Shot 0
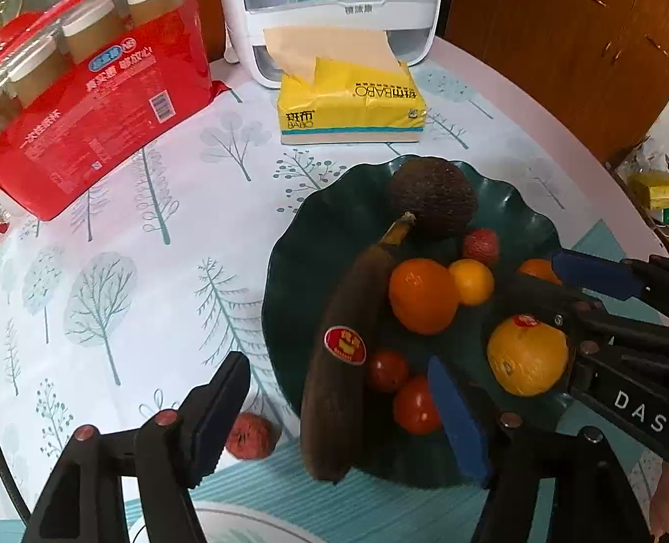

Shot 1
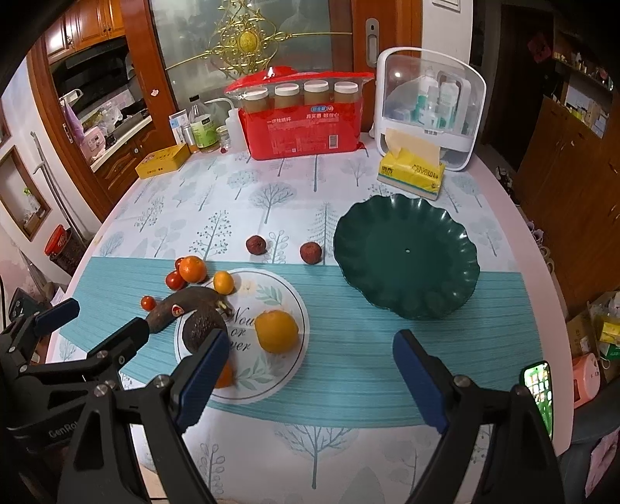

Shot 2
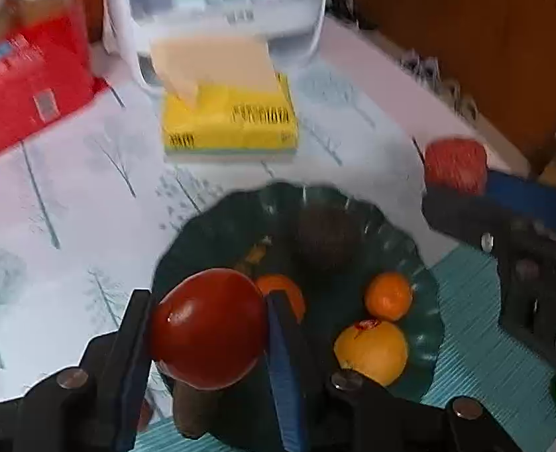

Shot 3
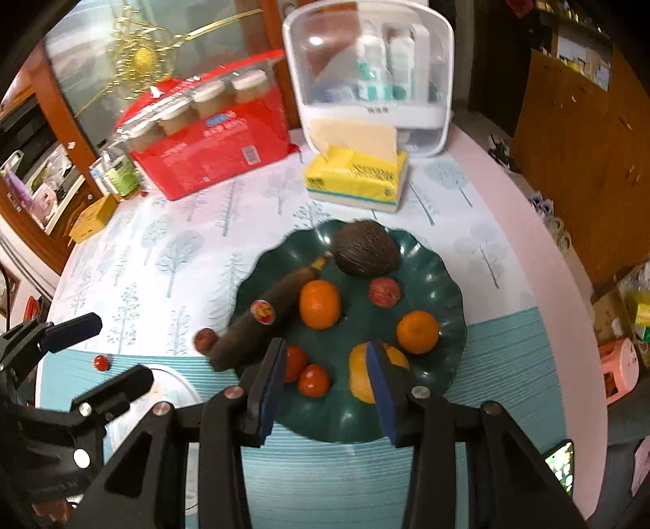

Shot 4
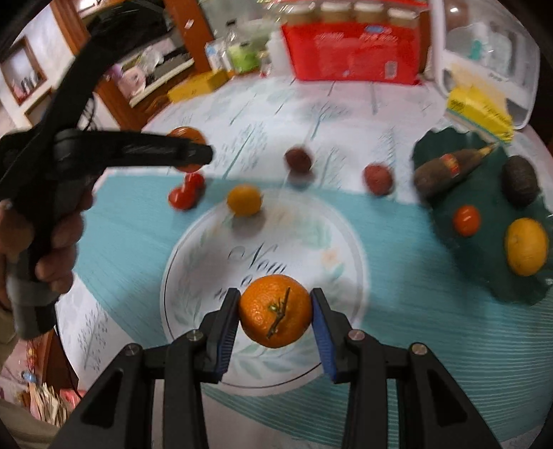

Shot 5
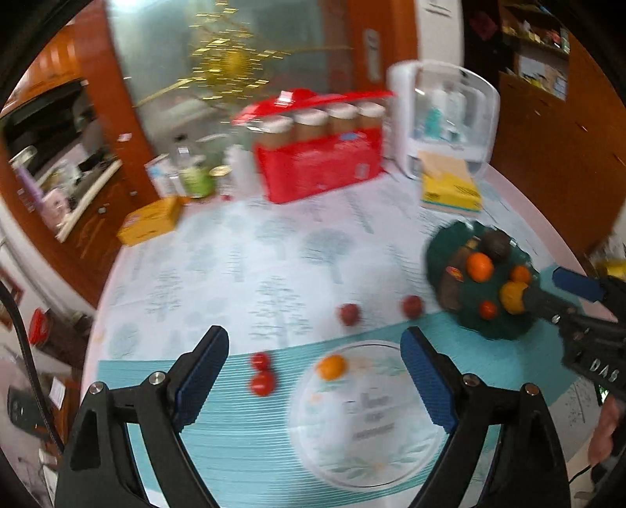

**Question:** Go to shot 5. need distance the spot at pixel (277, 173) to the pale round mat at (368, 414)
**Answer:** Around 0.433 m

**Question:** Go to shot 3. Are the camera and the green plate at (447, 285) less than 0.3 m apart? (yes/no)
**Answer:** Yes

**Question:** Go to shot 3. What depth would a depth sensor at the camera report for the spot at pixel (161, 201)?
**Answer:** Around 0.444 m

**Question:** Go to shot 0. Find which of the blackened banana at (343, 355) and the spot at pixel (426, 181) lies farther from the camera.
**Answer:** The spot at pixel (426, 181)

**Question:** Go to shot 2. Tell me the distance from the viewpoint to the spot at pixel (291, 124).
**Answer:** Around 0.388 m

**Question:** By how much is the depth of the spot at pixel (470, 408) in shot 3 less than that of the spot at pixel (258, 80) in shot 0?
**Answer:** 0.231 m

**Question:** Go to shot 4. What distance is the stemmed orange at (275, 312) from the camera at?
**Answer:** Around 0.098 m

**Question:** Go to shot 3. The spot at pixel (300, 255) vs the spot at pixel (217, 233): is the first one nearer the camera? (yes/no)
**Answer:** Yes

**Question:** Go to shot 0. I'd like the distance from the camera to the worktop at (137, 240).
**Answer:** Around 0.235 m

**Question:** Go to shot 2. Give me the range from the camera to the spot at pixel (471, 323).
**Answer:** Around 0.348 m

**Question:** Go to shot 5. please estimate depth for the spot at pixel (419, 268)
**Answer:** Around 0.369 m

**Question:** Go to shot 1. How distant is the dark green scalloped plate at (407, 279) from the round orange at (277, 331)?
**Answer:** Around 0.198 m

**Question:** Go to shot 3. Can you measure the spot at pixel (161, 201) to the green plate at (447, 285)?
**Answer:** Around 0.563 m

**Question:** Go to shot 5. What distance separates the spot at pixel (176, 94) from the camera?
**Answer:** Around 0.435 m

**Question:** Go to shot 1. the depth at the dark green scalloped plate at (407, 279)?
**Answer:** Around 0.325 m

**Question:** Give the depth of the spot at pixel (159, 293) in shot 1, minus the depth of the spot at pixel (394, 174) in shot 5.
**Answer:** -0.201 m

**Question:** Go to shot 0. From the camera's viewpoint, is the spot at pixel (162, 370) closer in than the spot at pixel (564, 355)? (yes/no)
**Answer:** No

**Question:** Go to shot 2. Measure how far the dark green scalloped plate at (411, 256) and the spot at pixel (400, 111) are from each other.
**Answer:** Around 0.230 m

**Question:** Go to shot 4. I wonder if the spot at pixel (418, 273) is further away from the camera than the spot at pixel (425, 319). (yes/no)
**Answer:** Yes

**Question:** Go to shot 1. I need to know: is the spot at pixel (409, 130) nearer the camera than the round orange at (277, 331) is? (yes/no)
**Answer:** No

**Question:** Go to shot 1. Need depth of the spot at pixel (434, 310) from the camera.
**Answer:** Around 0.277 m

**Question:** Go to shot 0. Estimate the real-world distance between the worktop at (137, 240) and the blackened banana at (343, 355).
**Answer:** Around 0.211 m

